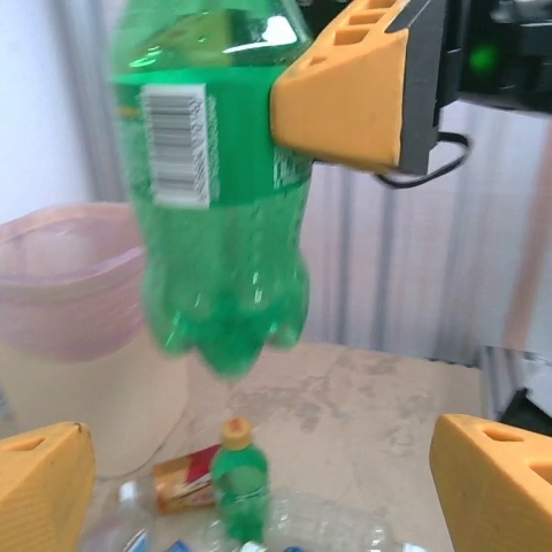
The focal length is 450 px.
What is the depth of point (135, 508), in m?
0.50
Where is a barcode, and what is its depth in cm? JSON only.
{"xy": [175, 115], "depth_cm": 11.1}
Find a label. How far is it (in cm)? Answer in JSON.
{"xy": [201, 150], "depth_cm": 11.5}
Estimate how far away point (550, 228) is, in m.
0.68
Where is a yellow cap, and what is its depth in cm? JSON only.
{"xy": [237, 428], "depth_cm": 44.2}
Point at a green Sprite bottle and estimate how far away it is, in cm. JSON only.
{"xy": [219, 194], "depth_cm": 12.1}
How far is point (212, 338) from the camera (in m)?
0.14
